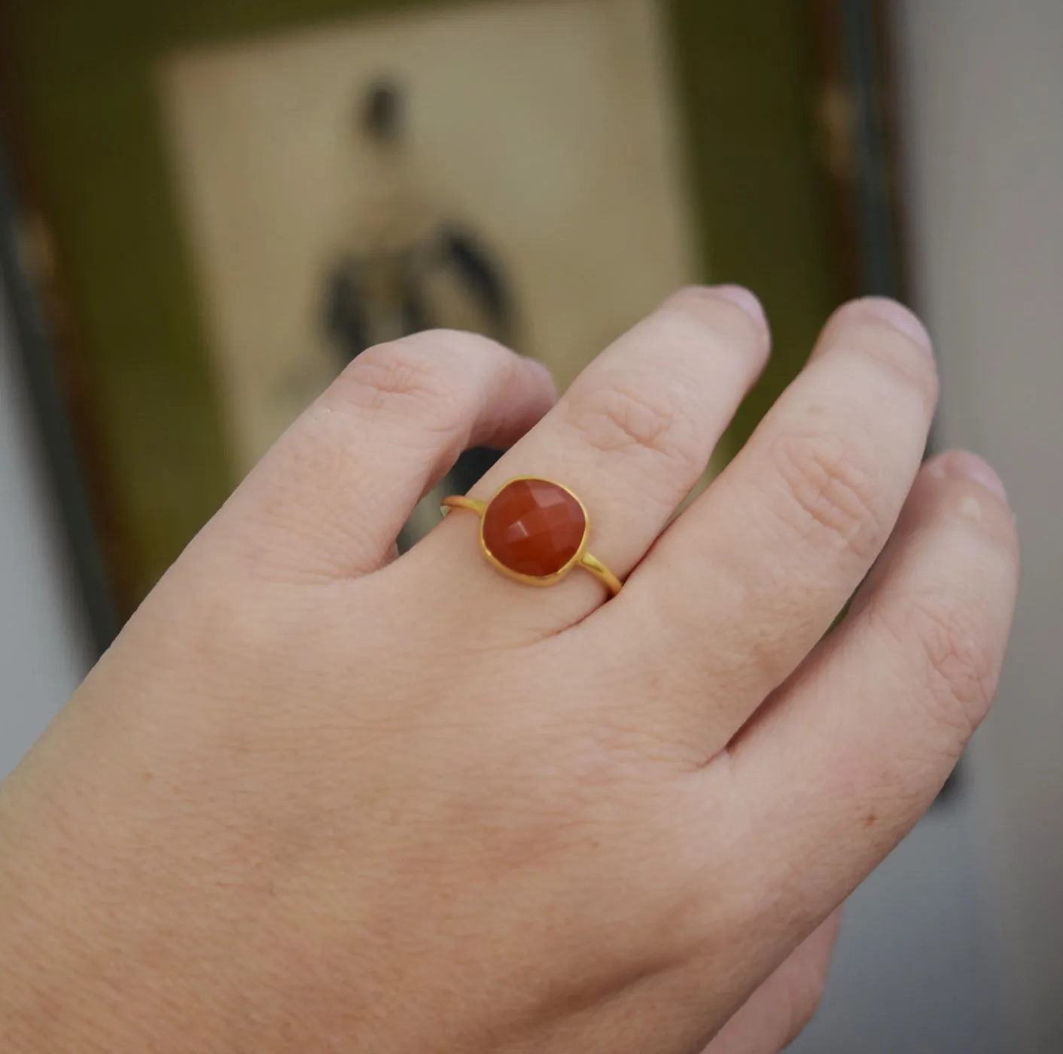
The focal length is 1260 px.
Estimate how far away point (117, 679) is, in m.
0.126
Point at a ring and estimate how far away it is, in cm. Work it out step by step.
Location: (534, 531)
Endpoints: (446, 498), (622, 586)
Size in pixels = sqrt((622 - 446)**2 + (586 - 498)**2) = 197 px
Real size ~ 1.9 cm
Distance from the camera = focal length * real size / size in pixels = 1260 * 1.9 / 197 = 12.2 cm
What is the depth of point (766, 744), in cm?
12.5
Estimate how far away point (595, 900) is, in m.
0.118
